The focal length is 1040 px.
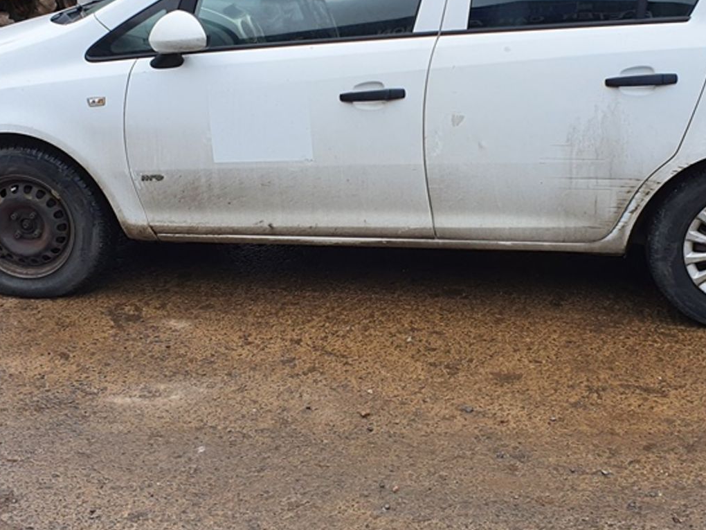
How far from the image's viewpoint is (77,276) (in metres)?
4.49

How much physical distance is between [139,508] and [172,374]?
88 centimetres

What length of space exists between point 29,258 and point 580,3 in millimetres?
2548

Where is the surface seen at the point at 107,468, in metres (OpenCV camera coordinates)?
(-0.75, 0.62, 3.29)

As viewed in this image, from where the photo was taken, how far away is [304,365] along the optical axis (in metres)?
3.95

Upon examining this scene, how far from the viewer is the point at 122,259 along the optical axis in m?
5.05

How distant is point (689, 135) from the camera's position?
3.79m

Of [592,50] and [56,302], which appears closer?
[592,50]

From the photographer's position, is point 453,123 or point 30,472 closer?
point 30,472

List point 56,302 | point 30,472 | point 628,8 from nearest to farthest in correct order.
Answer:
point 30,472, point 628,8, point 56,302

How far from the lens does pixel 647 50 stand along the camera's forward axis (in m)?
3.77

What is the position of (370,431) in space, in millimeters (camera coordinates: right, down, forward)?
(61, 548, 3477)

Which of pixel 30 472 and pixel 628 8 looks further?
pixel 628 8

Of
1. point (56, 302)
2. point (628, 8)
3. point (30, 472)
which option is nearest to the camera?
point (30, 472)

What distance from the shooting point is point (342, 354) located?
4042 millimetres

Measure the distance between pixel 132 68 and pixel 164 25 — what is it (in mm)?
275

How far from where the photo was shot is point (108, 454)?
337 centimetres

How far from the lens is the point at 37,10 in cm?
1410

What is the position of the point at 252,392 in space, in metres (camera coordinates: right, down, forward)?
(-0.35, 0.45, 3.75)

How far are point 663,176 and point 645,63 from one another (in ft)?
1.44

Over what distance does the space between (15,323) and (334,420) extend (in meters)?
1.55

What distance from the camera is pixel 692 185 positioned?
3.91 meters

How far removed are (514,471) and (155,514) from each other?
107 centimetres
